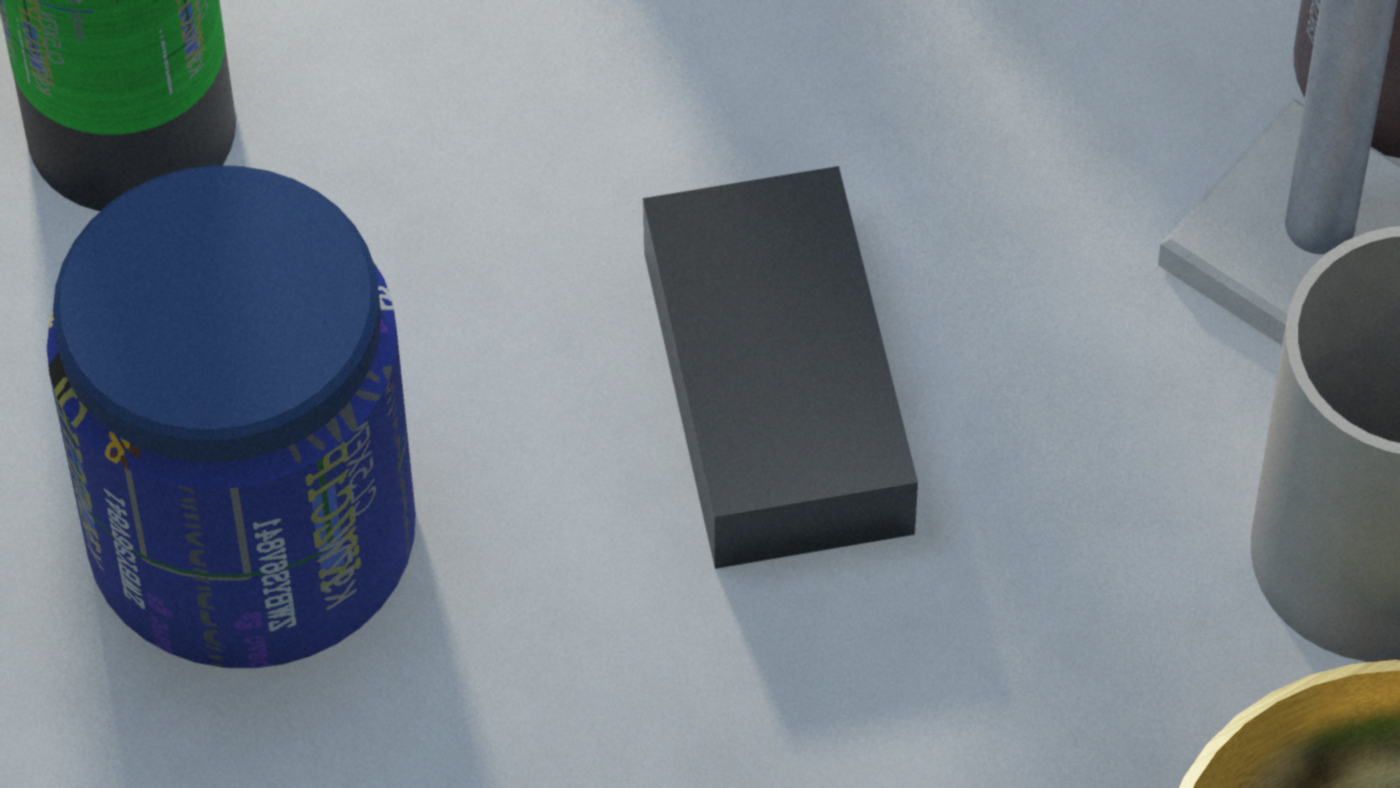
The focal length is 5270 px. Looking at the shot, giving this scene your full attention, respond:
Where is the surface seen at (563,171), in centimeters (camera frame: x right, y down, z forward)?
(-3.9, -6.3, 149.5)

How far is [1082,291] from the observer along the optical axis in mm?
1473

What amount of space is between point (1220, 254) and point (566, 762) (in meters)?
0.235

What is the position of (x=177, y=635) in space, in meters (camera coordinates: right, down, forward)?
(-0.139, 0.064, 1.396)

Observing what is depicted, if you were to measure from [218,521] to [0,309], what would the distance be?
16.2 centimetres

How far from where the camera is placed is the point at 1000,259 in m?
1.479

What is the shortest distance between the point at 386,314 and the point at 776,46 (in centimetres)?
21.3

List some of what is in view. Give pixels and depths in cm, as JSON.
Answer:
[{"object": "jar", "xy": [233, 416], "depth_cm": 131.2}]

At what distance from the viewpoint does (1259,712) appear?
53.78 inches

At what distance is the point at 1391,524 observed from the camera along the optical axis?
134.9cm

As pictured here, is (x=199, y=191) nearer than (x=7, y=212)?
Yes

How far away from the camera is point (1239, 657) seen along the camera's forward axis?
1412 millimetres

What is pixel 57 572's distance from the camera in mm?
1428

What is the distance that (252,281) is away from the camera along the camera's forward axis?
1.333 m

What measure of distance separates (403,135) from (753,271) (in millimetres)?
122

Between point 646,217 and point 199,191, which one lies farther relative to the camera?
point 646,217

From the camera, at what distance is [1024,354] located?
4.798 feet
